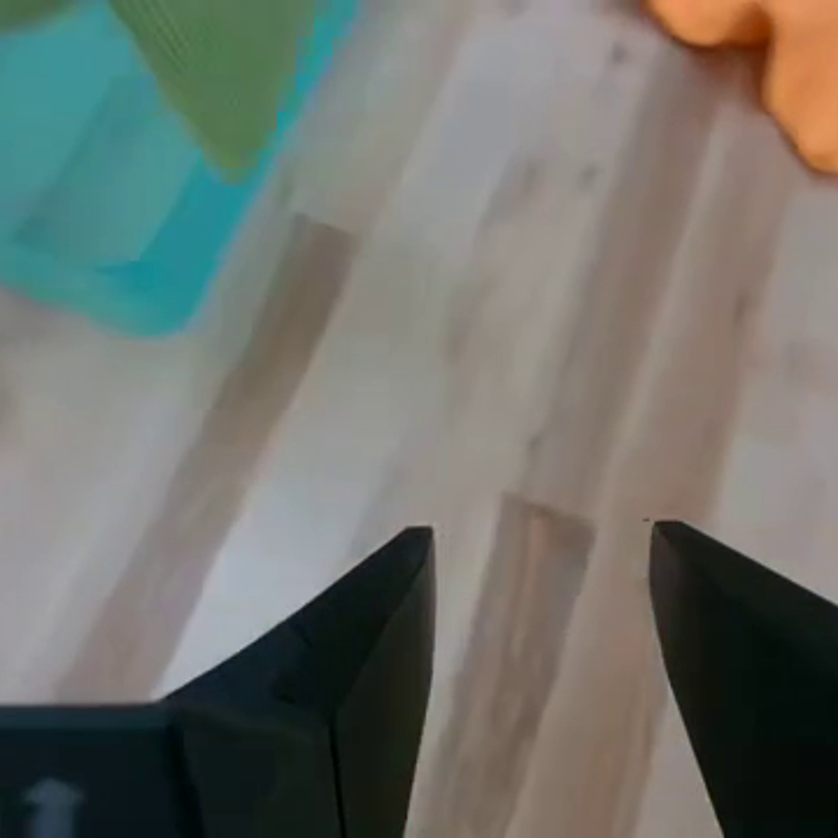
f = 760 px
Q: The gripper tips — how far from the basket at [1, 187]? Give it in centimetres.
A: 29.8 centimetres
